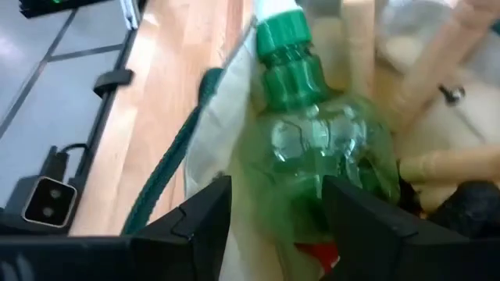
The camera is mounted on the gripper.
- Say the move that gets the fingers lined up with the spray bottle at pixel 320,148. I need it in metres. Answer in JSON. Positive means left and up.
- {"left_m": -0.020, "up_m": 0.013}
- By how much should the gripper move forward to bring its tips level with the spray bottle at pixel 320,148 in metres? Answer in JSON.
- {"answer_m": 0.009}
